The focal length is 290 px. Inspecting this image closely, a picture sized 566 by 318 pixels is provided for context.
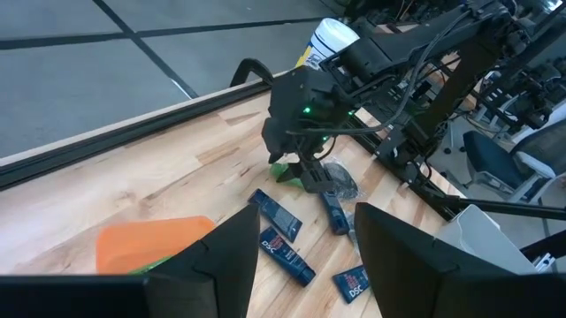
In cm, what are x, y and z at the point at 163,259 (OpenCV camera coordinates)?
(-13.8, 11.0, 32.2)

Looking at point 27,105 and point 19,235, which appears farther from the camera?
point 27,105

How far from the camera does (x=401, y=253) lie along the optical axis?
73mm

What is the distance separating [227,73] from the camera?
90.91 inches

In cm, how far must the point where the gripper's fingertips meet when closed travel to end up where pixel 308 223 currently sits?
41.8

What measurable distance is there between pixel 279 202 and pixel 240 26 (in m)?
2.89

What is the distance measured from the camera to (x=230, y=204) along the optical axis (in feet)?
1.54

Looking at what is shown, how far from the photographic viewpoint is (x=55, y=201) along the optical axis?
0.35m

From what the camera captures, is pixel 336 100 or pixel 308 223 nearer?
pixel 336 100

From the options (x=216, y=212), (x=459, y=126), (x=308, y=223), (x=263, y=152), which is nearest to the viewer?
(x=216, y=212)

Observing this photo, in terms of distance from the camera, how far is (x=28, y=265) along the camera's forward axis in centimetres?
30.5

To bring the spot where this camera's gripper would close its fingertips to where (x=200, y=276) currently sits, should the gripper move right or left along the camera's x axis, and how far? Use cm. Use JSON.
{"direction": "left", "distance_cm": 2.7}

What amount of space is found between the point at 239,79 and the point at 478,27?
0.52m

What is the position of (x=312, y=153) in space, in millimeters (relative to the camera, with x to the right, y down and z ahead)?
(45, -14, 465)

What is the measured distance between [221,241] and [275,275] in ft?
1.25

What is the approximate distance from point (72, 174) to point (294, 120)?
30.9cm

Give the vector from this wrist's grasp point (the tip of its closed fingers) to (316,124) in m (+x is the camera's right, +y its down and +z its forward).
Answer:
(0.034, -0.073, 0.299)

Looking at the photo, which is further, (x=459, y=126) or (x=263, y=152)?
(x=459, y=126)

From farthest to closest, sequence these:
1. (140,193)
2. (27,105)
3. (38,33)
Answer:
(38,33) > (27,105) > (140,193)

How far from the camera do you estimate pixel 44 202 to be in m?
0.35

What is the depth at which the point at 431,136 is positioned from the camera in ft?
2.13

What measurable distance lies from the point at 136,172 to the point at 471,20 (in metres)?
0.54

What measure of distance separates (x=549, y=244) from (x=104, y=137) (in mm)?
909

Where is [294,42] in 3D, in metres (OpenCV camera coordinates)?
(0.107, -1.386, 3.323)

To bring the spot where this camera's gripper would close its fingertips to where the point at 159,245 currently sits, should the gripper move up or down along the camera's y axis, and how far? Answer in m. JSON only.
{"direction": "down", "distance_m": 0.077}

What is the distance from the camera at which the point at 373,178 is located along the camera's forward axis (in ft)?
2.29

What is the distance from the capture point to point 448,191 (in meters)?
0.83
